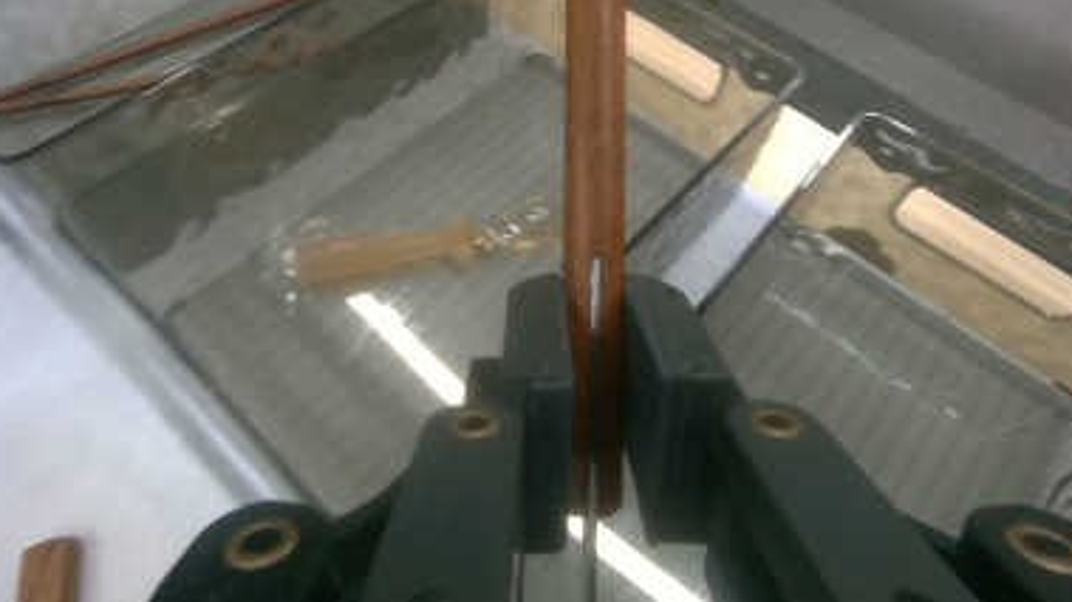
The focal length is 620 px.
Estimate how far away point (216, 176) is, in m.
0.25
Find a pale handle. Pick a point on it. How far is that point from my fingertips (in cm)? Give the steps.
Where the fingertips would meet: at (585, 318), depth ~ 11.2 cm
Pale handle: at (335, 261), depth ~ 27.4 cm
Ahead = object depth - fingertip depth = 27.4 - 11.2 = 16.2 cm
Right of the fingertips ~ -9.8 cm
Down from the fingertips ~ -1.6 cm
Distance = sqrt(ahead**2 + right**2 + down**2) = sqrt(16.2**2 + (-9.8)**2 + (-1.6)**2) = 19.0 cm
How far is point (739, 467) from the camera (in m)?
0.07
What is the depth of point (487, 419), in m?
0.07
